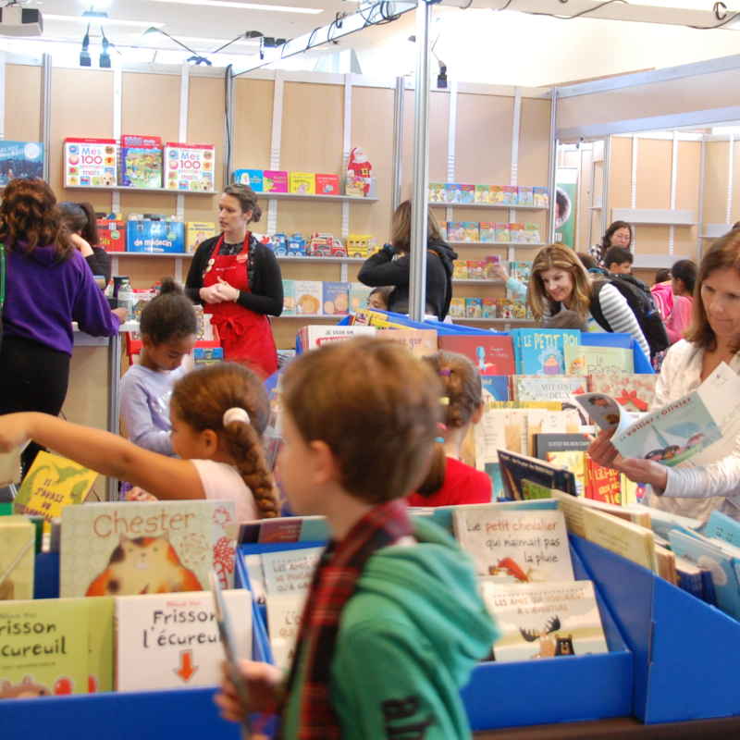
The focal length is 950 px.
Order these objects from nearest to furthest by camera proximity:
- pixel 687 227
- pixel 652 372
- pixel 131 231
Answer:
pixel 652 372 < pixel 131 231 < pixel 687 227

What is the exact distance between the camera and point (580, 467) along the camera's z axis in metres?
3.12

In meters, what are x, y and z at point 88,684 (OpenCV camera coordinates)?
(-0.44, 0.50, 1.50)

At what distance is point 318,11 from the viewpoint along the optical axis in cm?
1068

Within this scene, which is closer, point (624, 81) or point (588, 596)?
point (588, 596)

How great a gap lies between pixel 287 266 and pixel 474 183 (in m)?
2.08

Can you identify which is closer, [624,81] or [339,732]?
[339,732]

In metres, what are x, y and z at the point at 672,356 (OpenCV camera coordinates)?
(0.77, -0.03, 2.43)

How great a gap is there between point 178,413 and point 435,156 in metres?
7.28

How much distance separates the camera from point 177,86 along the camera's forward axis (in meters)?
8.16

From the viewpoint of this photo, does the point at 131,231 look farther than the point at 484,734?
Yes

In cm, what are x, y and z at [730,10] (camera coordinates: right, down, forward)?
(226, -225, 596)

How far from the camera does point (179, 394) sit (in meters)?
2.10

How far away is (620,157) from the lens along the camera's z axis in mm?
10719

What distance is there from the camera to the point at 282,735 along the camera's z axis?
1.05m

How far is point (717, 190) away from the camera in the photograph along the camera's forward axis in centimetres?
1109

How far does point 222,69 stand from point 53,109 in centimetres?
146

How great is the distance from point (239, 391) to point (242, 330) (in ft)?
9.15

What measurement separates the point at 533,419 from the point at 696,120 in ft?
16.9

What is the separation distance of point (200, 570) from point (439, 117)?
7.91m

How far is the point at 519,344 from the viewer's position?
3641 mm

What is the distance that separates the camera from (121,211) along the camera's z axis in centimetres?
798

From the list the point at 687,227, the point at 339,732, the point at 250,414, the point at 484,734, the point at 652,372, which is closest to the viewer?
the point at 339,732
